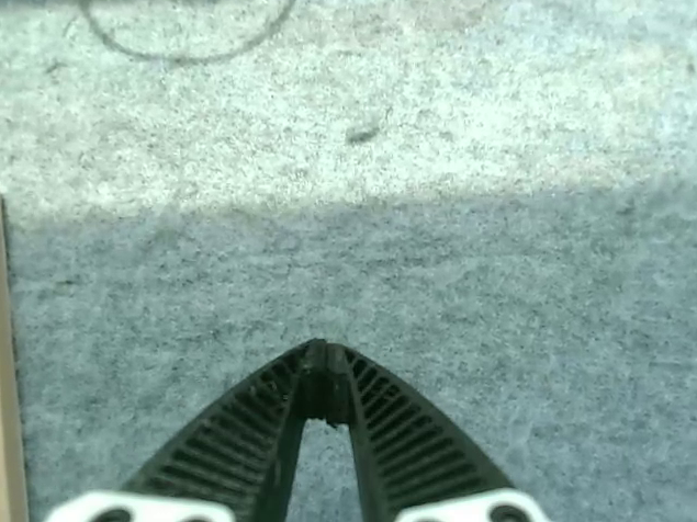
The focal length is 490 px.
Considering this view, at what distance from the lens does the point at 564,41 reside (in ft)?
0.670

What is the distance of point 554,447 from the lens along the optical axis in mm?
160

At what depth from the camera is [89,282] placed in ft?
0.564

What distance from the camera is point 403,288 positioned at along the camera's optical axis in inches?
6.81

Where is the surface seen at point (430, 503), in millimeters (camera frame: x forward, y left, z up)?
(78, -13, -38)

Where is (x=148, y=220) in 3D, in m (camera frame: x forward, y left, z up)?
(0.178, 0.071, 0.014)

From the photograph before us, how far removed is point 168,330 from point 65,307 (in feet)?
0.118

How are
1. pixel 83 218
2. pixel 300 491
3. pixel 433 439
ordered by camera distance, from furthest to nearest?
pixel 83 218, pixel 300 491, pixel 433 439

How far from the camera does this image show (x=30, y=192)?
0.593ft

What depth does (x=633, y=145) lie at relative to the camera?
0.191 meters

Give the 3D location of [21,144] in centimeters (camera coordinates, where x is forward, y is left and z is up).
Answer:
(18.6, 12.1, 4.3)

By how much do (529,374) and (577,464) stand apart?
3.1cm

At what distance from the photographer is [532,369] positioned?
16.6cm

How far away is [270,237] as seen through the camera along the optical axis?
0.581ft

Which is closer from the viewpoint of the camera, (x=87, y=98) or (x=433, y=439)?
(x=433, y=439)

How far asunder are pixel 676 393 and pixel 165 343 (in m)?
0.172

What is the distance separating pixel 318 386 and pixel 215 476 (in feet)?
0.121

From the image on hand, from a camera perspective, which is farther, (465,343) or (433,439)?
(465,343)

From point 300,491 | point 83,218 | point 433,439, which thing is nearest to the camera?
point 433,439

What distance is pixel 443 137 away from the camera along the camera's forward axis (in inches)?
7.48

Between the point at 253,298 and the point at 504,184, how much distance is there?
0.101 meters

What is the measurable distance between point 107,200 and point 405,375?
122 millimetres
